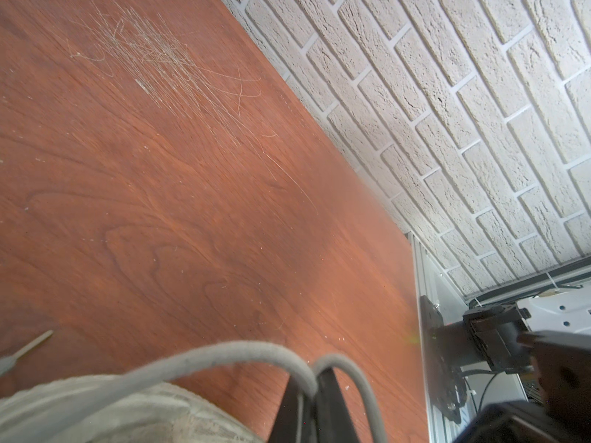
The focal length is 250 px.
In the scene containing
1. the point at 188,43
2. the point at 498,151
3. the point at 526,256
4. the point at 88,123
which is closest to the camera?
the point at 88,123

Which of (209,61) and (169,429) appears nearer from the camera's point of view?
(169,429)

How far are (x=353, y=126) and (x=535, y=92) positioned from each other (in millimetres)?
335

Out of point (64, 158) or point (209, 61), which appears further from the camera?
point (209, 61)

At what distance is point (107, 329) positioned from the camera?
152 millimetres

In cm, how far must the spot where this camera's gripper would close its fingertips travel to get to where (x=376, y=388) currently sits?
23.7

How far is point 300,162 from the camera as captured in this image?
1.332 ft

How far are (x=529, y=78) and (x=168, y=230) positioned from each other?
61.6 centimetres

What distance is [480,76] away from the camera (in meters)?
0.44

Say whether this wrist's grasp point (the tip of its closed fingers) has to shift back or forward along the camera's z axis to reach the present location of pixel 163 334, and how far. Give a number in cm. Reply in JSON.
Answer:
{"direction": "forward", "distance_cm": 7.5}

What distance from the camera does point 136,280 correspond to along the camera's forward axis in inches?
6.87

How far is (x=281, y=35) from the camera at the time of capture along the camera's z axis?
53.2 centimetres

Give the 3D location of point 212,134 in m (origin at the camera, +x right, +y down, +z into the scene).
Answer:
(-0.095, -0.094, 0.299)

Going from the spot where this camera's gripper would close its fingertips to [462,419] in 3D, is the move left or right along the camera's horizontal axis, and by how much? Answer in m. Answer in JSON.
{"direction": "right", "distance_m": 0.252}

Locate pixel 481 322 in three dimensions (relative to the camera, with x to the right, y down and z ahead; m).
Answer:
(0.280, 0.143, 0.349)

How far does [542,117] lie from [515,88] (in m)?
0.08

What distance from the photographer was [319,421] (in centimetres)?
6.6

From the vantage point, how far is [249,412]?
0.583 ft

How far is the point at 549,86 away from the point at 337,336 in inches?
21.83

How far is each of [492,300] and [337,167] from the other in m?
0.55

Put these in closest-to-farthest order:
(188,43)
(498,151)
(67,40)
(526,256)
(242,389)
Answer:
(242,389), (67,40), (188,43), (498,151), (526,256)

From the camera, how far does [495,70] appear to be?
1.421ft

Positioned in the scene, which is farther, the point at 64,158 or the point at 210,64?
the point at 210,64

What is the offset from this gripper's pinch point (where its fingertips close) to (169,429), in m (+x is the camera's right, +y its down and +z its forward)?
(-0.076, 0.054, 0.045)

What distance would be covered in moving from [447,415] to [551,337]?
36.9 cm

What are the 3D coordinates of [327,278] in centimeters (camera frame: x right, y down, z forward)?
(4.1, 6.8, 31.1)

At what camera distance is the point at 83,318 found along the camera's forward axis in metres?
0.15
